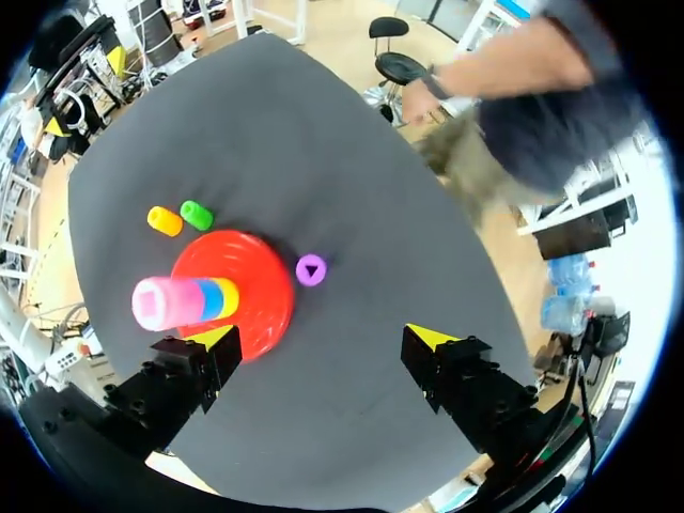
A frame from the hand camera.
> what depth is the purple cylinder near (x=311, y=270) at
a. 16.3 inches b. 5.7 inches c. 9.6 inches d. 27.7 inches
c
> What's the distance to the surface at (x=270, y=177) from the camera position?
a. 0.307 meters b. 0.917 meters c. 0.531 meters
a
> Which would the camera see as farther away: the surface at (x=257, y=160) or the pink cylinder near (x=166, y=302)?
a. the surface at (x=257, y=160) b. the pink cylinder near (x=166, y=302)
a
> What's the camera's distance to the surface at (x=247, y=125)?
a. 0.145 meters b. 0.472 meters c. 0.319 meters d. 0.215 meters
c
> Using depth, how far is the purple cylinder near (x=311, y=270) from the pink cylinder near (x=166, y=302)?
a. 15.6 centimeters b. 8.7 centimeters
a
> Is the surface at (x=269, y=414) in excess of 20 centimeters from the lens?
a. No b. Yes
b
